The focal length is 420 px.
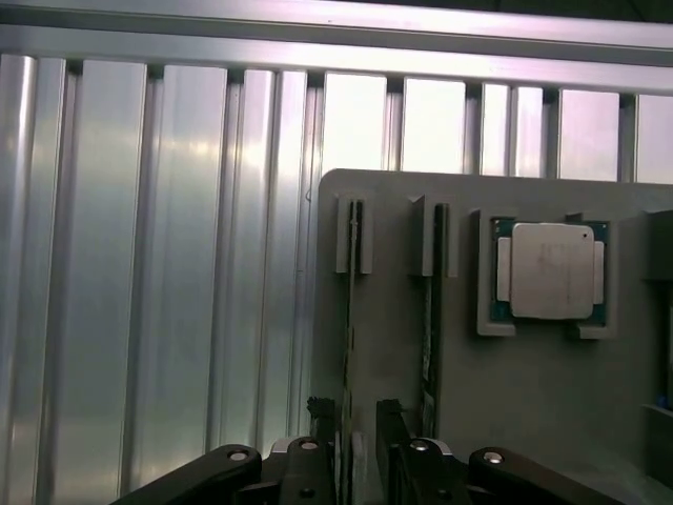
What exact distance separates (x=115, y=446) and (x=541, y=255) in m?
0.22

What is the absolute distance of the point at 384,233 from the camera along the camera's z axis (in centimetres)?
19.6

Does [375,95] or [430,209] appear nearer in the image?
[430,209]

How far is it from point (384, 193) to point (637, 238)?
0.13 m

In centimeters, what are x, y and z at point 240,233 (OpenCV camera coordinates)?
(-4.7, -1.2, 20.3)

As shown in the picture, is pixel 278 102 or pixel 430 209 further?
pixel 278 102

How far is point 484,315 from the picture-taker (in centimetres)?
18.6

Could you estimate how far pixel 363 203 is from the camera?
0.17 metres

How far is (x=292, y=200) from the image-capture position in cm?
20.4

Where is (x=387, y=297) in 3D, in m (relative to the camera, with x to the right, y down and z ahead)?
(0.024, 0.019, 0.195)

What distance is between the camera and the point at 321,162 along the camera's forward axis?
8.03 inches

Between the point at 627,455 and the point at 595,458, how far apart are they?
1.6 centimetres

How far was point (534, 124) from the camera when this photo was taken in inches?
8.20

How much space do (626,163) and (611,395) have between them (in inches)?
4.57

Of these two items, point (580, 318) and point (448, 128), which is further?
point (448, 128)

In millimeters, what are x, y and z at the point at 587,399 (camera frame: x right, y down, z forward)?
(120, 68, 196)

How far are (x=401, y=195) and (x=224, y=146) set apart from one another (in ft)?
0.30

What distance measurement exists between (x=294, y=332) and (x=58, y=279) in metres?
0.12

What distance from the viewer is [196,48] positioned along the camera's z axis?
0.20 meters

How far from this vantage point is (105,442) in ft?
0.65

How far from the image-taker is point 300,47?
0.21 meters
